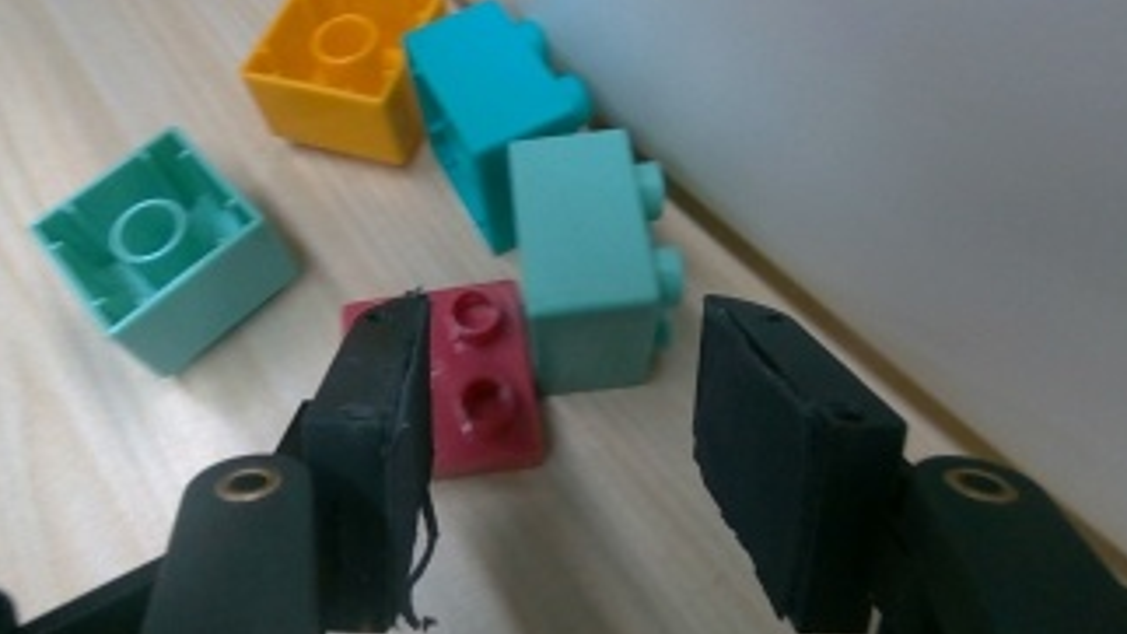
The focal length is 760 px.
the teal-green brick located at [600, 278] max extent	4.2 cm
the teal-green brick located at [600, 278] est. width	2.3 cm
